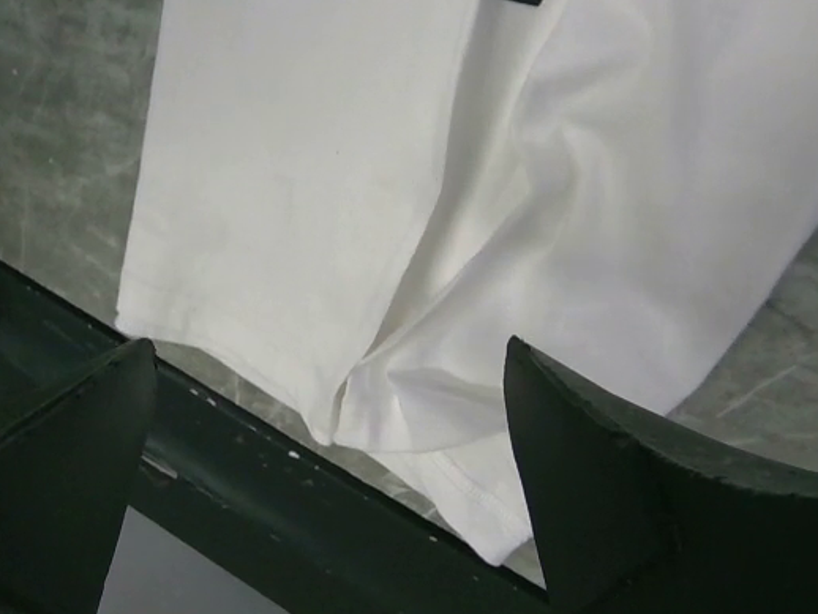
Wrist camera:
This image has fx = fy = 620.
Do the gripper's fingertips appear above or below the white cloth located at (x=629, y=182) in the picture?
below
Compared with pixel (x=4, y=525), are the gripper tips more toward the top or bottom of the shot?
top
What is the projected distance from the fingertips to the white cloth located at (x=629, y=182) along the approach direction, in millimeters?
71 mm
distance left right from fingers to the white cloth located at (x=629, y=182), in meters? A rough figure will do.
0.10 m to the right
